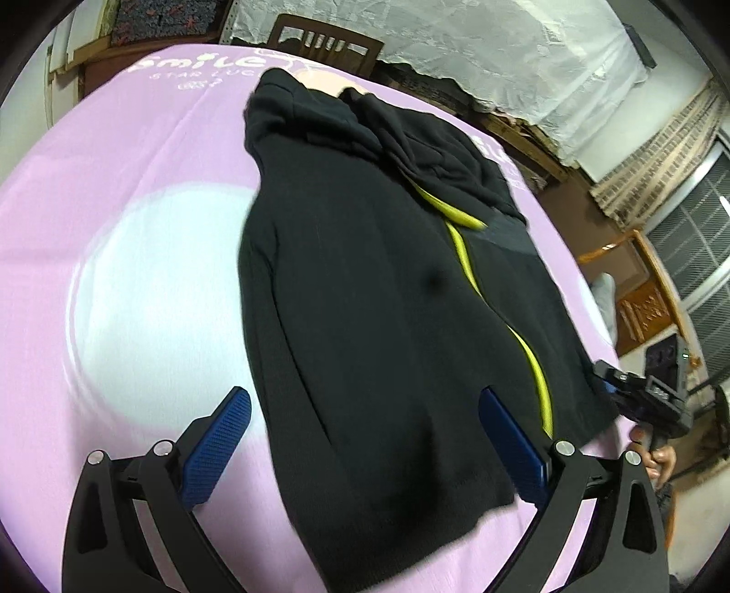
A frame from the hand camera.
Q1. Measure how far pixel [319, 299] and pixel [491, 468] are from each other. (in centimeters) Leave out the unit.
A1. 13.2

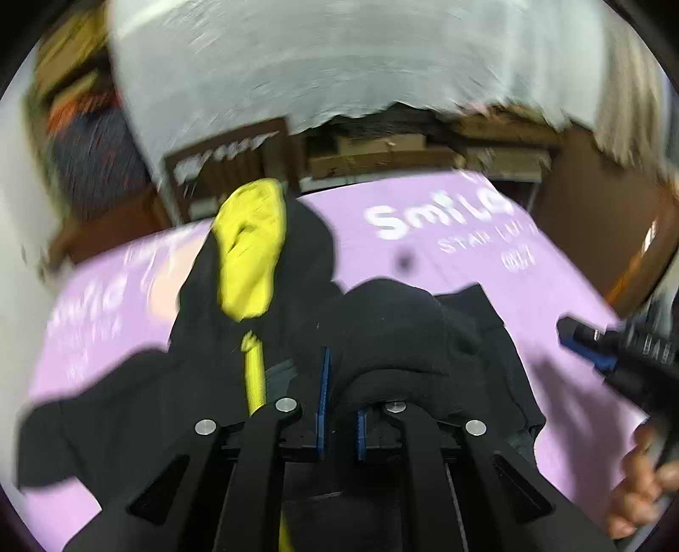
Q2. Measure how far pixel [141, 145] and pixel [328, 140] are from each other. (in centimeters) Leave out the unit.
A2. 68.4

